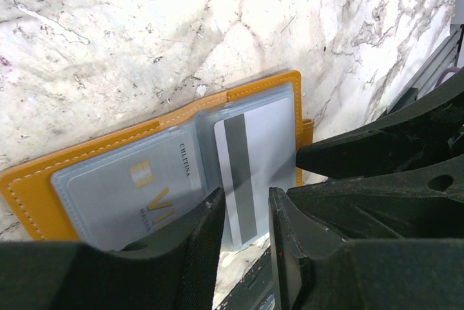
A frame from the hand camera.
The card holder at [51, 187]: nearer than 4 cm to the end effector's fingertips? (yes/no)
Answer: No.
